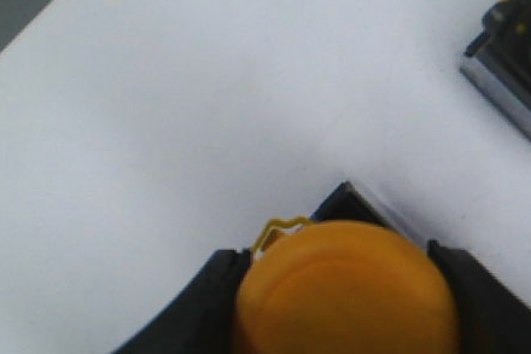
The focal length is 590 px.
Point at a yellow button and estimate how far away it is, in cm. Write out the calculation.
Location: (344, 343)
Opposite edges: (233, 341), (457, 341)
Apparent span = 457 - 233 = 224 px
True span ≈ 3.5 cm
Distance = focal length * true span / apparent span = 590 * 3.5 / 224 = 9.2 cm
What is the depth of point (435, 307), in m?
0.093
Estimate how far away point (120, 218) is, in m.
0.180
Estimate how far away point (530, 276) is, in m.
0.173
